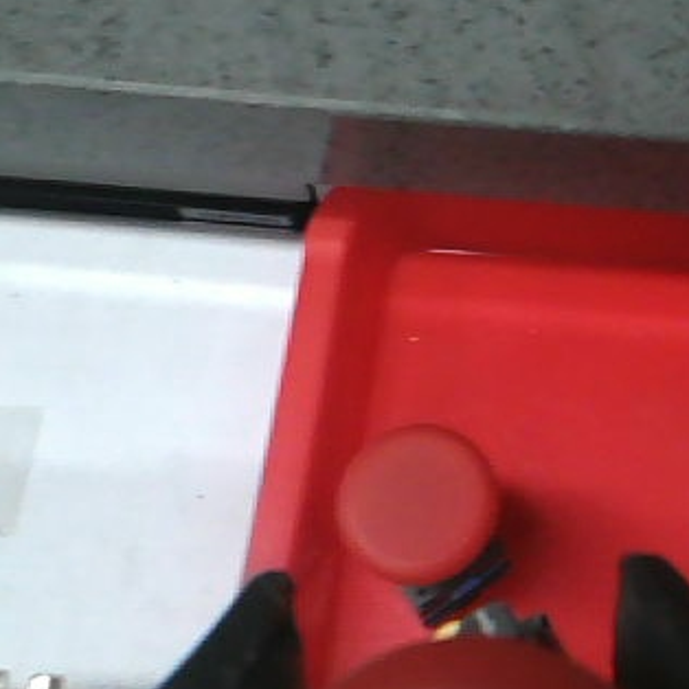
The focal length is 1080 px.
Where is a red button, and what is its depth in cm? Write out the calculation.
Pixel: (418, 494)
Edge pixels: (364, 559), (474, 448)
Apparent size = √((474 − 364)² + (559 − 448)²) = 156 px
Actual size ≈ 3.6 cm
Distance from the camera = focal length × actual size ÷ apparent size = 1080 × 3.6 ÷ 156 = 24.9 cm
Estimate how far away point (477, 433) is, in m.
0.335
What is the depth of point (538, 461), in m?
0.331
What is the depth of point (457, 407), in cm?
33.9
